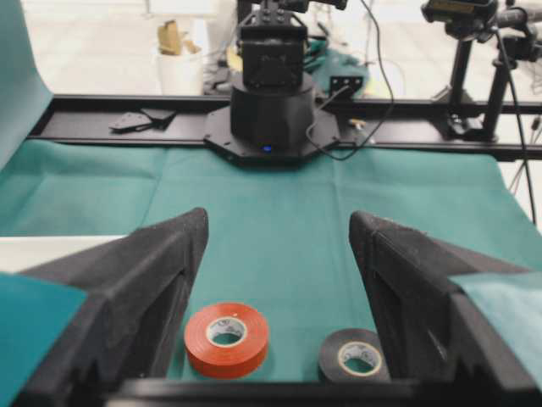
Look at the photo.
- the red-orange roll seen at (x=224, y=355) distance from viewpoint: 17.9 inches.
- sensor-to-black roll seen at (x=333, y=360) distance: 17.8 inches.
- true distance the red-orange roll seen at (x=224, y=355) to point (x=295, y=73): 17.1 inches.
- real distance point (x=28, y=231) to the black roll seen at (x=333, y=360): 15.5 inches.
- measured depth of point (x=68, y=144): 32.8 inches.
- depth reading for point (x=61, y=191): 28.2 inches.
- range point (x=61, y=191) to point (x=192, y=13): 129.2 inches.
